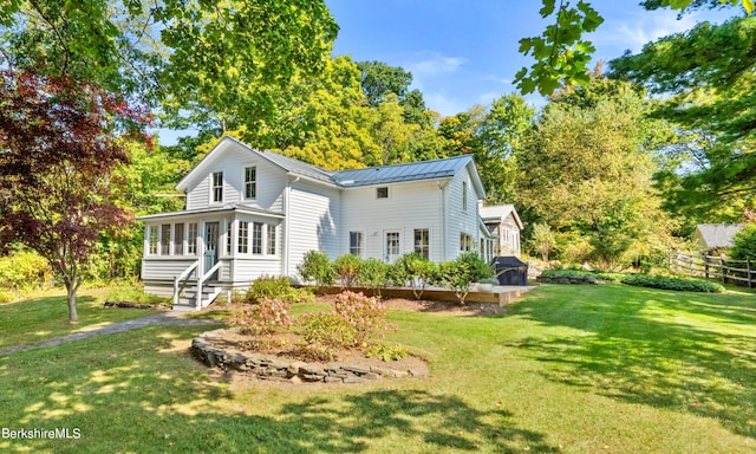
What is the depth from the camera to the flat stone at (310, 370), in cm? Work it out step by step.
Opposite edges: (298, 369), (325, 371)
Physical size across the view ≈ 37.6 cm
Size in the image = √((325 - 298)² + (371 - 369)²) = 27 px
Focal length ≈ 380 px
Depth = focal length × physical size / size in the image = 380 × 37.6 / 27 = 529.2 cm
